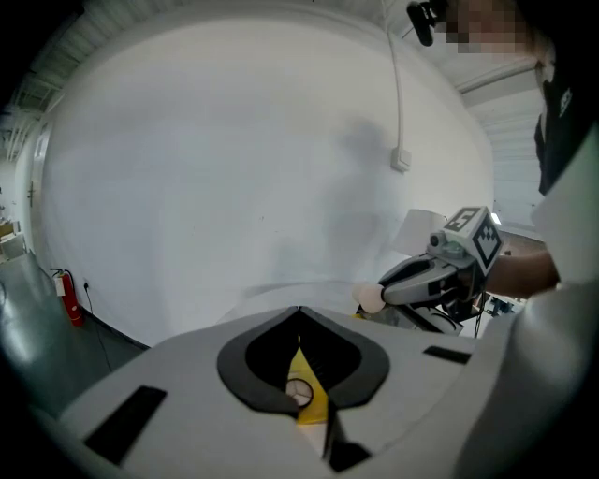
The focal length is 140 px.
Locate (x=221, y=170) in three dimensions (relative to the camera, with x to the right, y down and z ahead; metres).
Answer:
(-0.261, -0.229, 0.413)

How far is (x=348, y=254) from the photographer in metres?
0.56

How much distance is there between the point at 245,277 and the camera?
50.3 cm

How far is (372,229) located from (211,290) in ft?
2.31

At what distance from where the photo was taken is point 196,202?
0.42 m

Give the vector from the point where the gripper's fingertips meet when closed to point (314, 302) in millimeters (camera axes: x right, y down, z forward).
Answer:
(42, 145, 303)

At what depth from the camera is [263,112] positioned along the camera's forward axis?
392 millimetres

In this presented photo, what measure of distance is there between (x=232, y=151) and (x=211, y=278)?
46.8 cm

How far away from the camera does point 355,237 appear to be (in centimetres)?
55.0

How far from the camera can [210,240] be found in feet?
1.49

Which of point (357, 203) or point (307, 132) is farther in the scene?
point (357, 203)

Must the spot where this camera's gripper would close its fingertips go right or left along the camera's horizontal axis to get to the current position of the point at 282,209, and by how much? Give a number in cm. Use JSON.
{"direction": "left", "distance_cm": 6.6}

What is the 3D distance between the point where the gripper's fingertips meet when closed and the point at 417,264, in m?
0.20

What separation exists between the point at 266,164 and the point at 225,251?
0.34 m

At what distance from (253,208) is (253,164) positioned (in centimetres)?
15.0

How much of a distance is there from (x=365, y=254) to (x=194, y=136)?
818mm

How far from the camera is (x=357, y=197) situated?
518 millimetres

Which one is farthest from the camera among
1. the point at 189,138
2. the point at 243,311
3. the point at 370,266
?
the point at 370,266

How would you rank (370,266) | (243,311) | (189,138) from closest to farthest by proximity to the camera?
(243,311)
(189,138)
(370,266)

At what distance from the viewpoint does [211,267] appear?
1.545ft

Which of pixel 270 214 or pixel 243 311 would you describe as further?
pixel 270 214

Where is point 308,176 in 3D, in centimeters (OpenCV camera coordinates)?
(3.3, -21.9, 46.9)

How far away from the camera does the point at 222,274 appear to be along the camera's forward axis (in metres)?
0.48

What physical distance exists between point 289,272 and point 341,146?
1.708 ft

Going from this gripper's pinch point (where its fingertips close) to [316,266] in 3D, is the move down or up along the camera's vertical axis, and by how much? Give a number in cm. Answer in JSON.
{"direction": "down", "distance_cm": 5.5}

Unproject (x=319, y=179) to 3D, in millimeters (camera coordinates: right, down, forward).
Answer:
(74, -213, 478)
